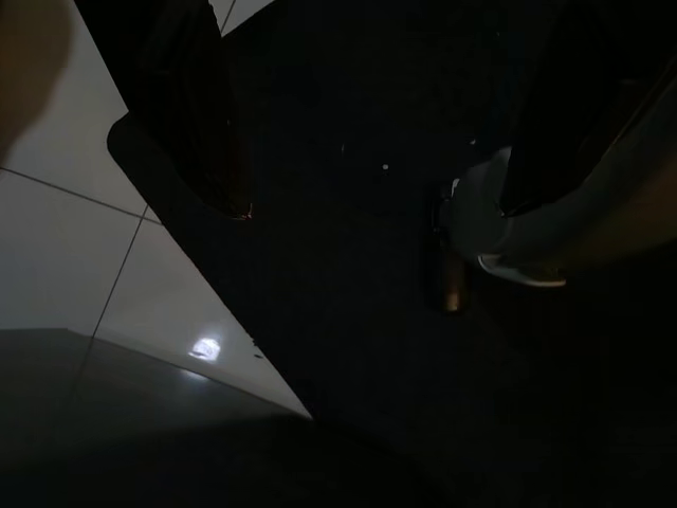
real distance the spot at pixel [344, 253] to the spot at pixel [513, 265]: 34.1 cm
